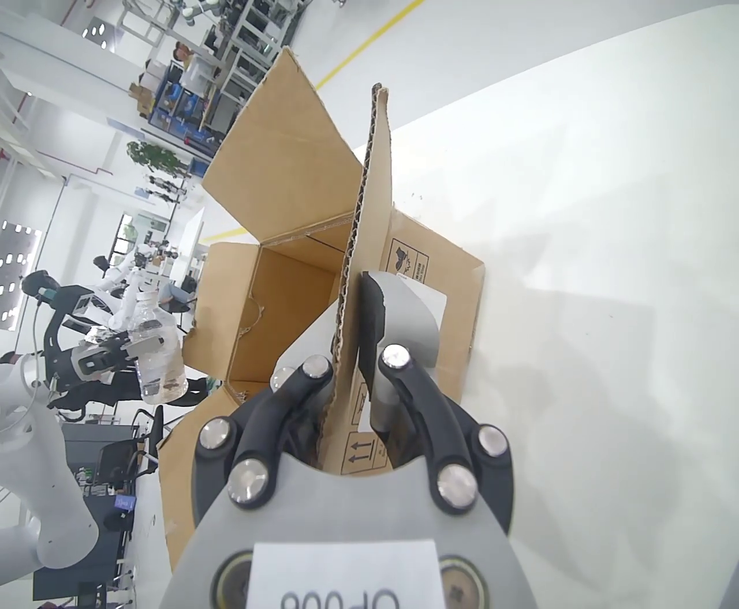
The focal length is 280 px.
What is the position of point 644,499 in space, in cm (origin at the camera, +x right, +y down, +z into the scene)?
(20.8, 15.1, 17.6)

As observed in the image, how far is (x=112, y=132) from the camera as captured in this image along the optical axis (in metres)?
4.697

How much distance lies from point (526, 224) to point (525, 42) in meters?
1.476

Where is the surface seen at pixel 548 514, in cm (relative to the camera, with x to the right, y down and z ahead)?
(16.1, 19.0, 21.9)

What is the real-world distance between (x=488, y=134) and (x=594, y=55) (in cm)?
13.4

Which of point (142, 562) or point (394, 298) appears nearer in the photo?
point (394, 298)

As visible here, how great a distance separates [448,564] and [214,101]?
5.812 meters

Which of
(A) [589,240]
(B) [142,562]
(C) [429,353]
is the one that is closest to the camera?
(C) [429,353]

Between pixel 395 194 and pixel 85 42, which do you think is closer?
pixel 395 194

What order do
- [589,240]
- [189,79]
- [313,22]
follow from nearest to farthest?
[589,240], [313,22], [189,79]

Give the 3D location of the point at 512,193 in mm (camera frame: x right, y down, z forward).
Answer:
(176, -115, 313)

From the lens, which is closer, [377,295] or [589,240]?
[377,295]

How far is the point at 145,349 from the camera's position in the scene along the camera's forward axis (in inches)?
16.87

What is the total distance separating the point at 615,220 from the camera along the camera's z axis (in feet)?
0.761

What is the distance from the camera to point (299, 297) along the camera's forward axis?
467 millimetres

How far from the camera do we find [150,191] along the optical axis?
521.6 centimetres

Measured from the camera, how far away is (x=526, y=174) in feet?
0.998

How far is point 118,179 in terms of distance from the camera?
5123mm

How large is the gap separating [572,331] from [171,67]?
629.3cm

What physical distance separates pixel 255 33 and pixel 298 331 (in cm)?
508.0

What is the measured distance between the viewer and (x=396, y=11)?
201.4 centimetres

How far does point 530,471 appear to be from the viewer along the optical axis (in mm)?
239

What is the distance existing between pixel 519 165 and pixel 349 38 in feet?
10.248
